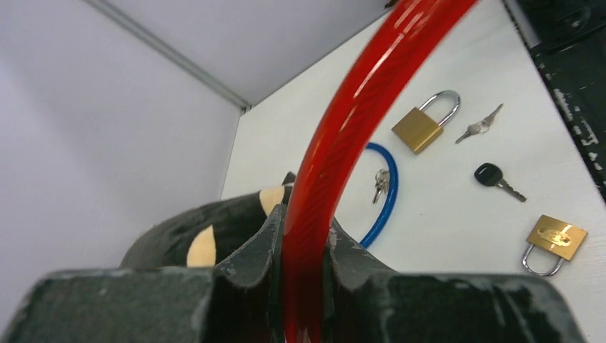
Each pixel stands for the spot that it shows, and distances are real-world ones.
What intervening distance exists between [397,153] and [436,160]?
66 mm

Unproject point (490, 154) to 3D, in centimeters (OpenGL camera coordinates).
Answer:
(22.2, 2.2, -37.3)

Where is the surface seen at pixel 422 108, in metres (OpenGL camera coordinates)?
(0.174, 0.098, -0.469)

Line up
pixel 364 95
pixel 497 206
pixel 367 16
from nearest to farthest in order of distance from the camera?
pixel 364 95
pixel 497 206
pixel 367 16

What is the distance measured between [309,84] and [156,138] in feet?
1.336

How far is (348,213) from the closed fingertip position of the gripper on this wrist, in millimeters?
348

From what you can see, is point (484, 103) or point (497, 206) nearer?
point (497, 206)

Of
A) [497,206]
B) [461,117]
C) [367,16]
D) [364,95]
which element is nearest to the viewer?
[364,95]

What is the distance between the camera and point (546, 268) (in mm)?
288

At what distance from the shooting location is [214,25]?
80.2 centimetres

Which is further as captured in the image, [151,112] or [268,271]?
[151,112]

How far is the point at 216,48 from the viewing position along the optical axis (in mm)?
860

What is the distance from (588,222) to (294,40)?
737mm

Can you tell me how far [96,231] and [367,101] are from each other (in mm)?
710

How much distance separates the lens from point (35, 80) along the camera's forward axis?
0.622 meters

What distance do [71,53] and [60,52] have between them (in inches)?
0.76

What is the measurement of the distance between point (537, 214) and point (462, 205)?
7.6 centimetres

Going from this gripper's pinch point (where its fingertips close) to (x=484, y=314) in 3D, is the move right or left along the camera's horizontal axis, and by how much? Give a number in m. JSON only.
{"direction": "right", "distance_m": 0.020}

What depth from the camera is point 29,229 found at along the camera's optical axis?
54.0 centimetres

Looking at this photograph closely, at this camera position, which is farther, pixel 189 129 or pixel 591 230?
pixel 189 129

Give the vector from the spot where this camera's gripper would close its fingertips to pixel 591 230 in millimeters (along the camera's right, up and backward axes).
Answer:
(260, -34, -129)

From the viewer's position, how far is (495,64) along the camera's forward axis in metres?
0.422

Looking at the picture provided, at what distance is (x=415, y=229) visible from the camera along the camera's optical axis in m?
0.397

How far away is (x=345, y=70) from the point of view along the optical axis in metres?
0.675

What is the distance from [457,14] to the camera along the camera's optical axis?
0.061 metres

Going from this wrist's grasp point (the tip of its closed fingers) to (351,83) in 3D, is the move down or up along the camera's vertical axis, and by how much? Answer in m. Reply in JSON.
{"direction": "up", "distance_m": 0.038}

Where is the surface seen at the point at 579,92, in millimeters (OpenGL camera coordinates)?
(296, 87, -333)
